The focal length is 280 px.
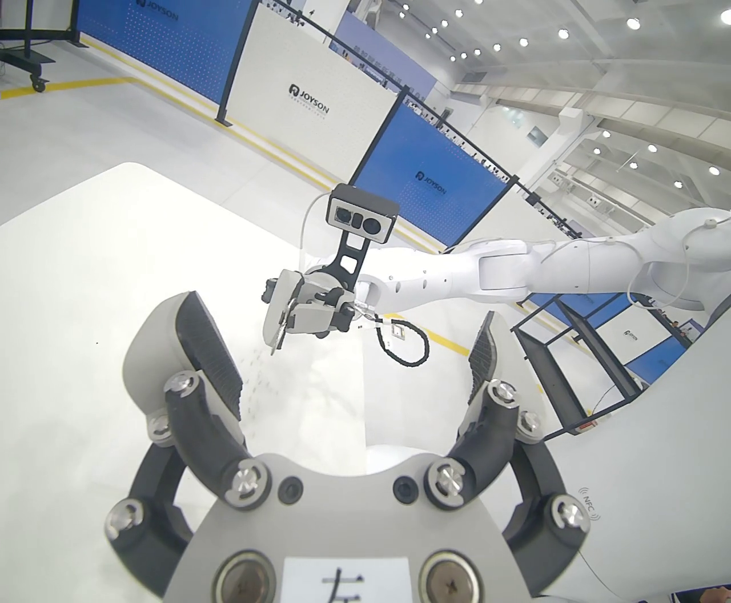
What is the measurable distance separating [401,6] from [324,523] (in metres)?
7.724

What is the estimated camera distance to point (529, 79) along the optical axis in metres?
4.776

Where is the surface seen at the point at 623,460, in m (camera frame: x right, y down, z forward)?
(0.334, 0.198, 0.312)

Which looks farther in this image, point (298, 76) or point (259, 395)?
point (298, 76)

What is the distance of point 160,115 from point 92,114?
54.4cm

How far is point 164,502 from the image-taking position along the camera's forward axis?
6.7 centimetres

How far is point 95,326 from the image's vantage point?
0.322 meters

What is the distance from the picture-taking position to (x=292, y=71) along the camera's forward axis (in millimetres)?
2384

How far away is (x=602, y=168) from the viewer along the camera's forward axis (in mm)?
4413

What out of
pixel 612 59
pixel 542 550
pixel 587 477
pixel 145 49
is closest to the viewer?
pixel 542 550

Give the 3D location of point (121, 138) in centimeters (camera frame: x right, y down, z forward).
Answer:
(-150.9, -105.1, 164.5)

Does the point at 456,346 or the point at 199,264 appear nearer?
the point at 199,264

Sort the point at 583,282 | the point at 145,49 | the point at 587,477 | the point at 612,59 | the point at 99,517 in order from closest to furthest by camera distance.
the point at 99,517, the point at 587,477, the point at 583,282, the point at 145,49, the point at 612,59

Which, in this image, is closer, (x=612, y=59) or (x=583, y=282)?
(x=583, y=282)

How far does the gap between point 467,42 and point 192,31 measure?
564.3cm

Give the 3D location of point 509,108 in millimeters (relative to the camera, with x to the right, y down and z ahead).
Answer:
(2874, -3633, 4907)

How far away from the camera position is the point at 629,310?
375.4 cm

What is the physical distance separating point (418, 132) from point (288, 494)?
321.4 cm

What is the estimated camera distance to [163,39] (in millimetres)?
2175

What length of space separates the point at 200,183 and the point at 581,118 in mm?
5402

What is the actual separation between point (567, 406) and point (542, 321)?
2.606m

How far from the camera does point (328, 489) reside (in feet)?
0.200

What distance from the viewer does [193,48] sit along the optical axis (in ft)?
7.347
